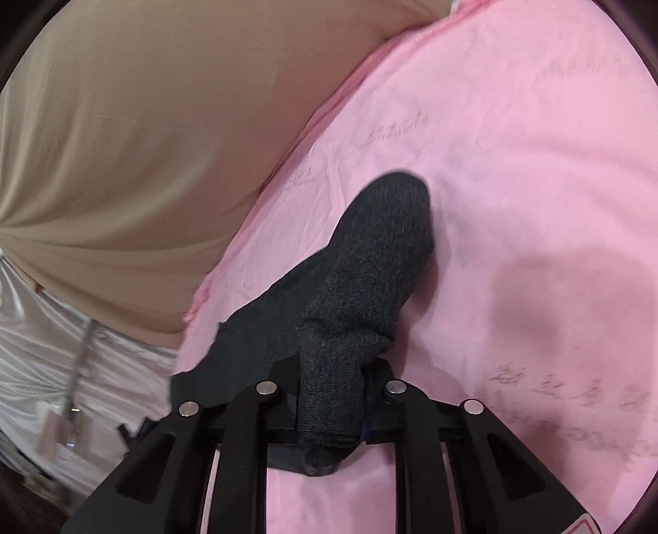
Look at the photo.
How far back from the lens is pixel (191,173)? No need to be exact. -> 42 cm
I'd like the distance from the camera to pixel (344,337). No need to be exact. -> 10 cm
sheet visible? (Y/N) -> Y
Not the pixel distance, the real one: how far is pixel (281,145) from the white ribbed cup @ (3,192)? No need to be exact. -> This photo doesn't show any white ribbed cup.
